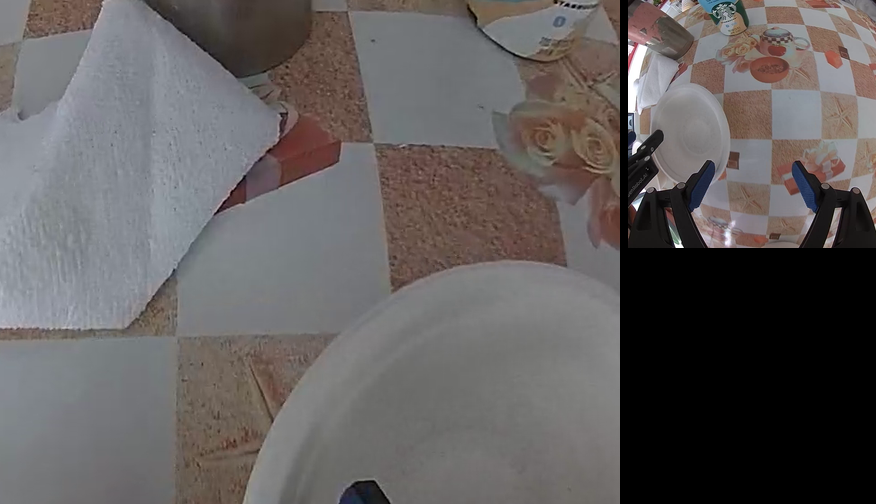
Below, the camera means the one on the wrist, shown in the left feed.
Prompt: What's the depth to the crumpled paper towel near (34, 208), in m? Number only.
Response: 0.133

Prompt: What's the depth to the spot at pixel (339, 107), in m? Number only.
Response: 0.195

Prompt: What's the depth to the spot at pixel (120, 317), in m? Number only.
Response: 0.159

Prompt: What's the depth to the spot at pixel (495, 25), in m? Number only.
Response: 0.203

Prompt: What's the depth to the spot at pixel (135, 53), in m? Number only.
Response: 0.147

